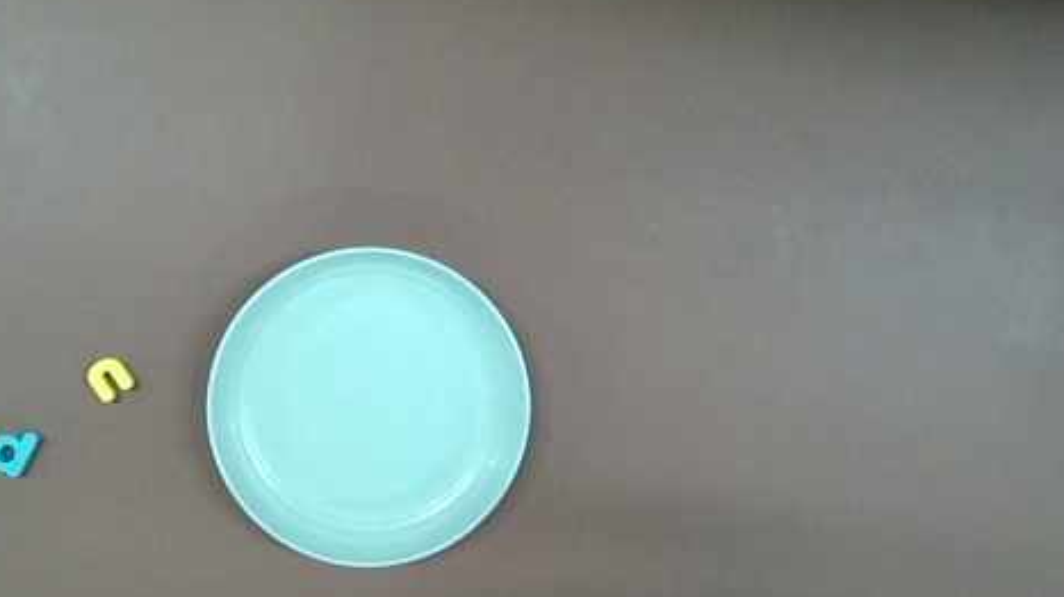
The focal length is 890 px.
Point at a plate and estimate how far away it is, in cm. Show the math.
Position in the image: (370, 379)
Edges: (208, 406), (529, 406)
Size in pixels = 529 − 208 = 321 px
True size ≈ 19.8 cm
Distance from the camera = focal length × true size / size in pixels = 890 × 19.8 / 321 = 54.9 cm
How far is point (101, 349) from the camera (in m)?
0.556
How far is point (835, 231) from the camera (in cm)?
56.9
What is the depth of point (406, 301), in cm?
55.5
